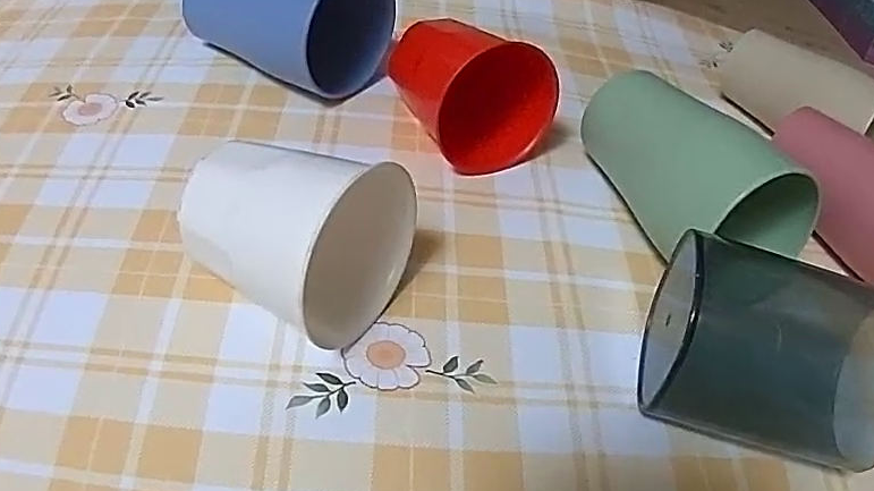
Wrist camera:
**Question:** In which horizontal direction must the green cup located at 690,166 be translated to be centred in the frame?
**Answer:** left

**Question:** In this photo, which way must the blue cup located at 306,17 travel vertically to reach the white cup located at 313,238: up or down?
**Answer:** down

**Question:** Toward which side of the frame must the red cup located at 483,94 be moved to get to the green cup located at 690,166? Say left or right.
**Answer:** right

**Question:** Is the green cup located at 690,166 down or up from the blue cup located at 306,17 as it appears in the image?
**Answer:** down

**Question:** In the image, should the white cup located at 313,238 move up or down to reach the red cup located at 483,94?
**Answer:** up

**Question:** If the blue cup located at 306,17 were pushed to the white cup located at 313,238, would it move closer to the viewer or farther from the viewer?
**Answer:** closer

